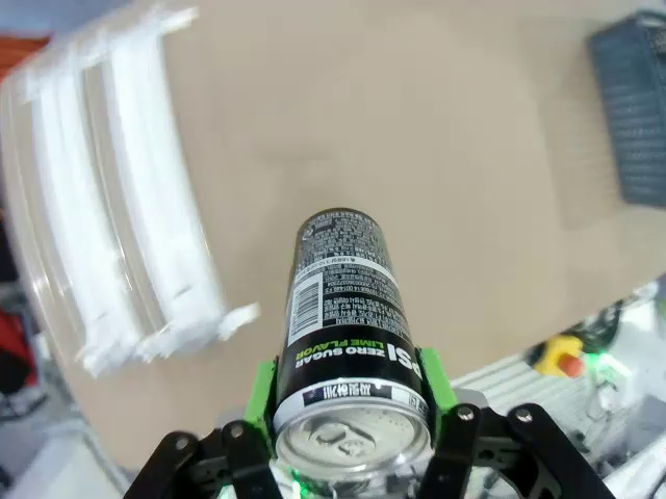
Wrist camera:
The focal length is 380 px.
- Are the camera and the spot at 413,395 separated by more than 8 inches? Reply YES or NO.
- NO
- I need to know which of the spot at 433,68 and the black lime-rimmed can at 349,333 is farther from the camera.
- Looking at the spot at 433,68 and the black lime-rimmed can at 349,333, the one further back is the spot at 433,68.
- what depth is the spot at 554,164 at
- Along the camera's viewing axis, the spot at 554,164 is 17.4 inches out.
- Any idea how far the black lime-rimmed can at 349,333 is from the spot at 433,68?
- The Euclidean distance from the black lime-rimmed can at 349,333 to the spot at 433,68 measures 15.6 inches.
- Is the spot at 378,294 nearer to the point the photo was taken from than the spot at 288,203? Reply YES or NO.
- YES
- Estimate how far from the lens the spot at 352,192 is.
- Seen from the camera, the spot at 352,192 lies at a depth of 16.6 inches.
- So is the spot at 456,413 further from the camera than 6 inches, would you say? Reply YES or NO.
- NO
